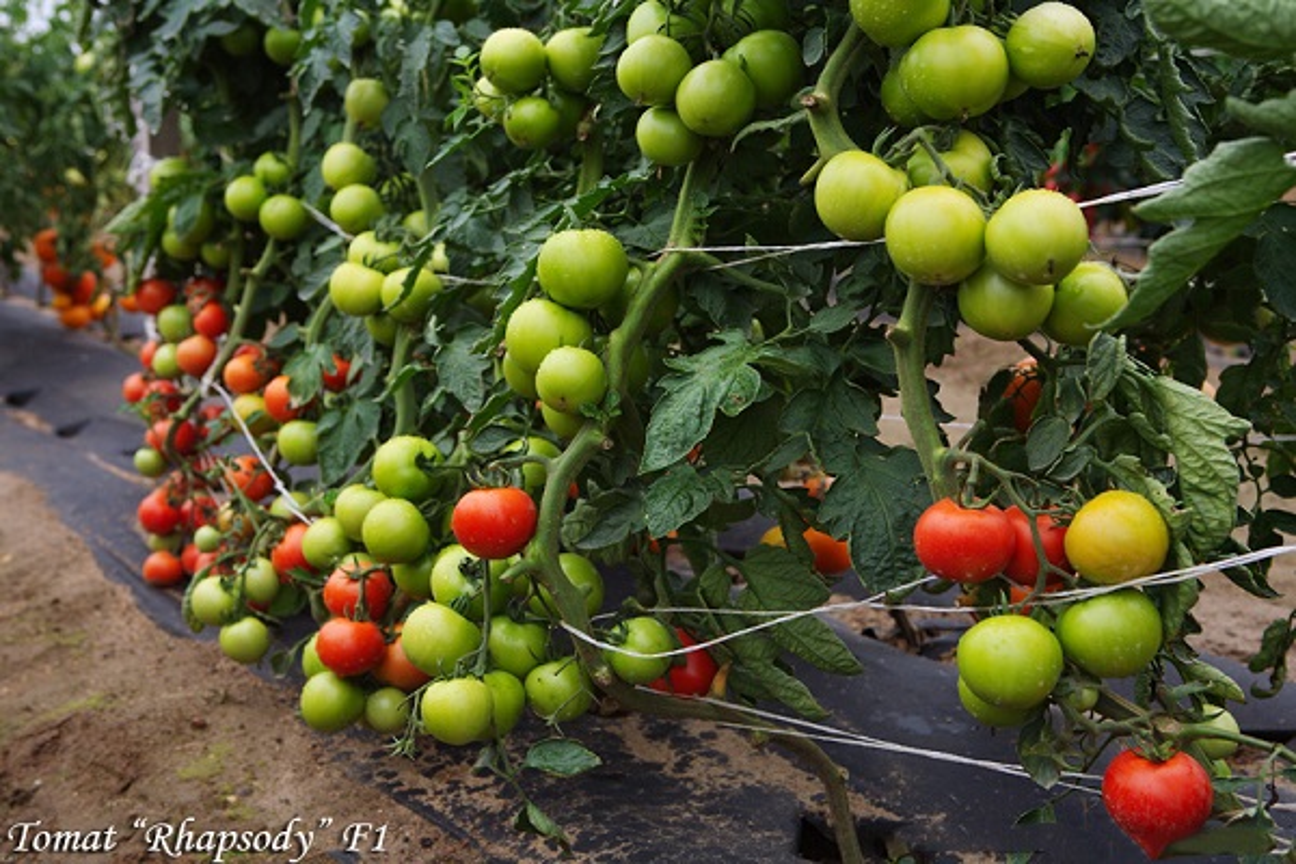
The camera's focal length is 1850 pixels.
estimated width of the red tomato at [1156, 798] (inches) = 2.7
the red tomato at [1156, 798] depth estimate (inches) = 45.5
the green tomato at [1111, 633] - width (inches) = 2.6
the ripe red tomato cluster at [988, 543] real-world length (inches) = 3.9
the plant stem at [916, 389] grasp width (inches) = 0.6
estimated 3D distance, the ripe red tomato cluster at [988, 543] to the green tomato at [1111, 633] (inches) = 3.8
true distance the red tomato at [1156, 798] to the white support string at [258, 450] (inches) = 44.9
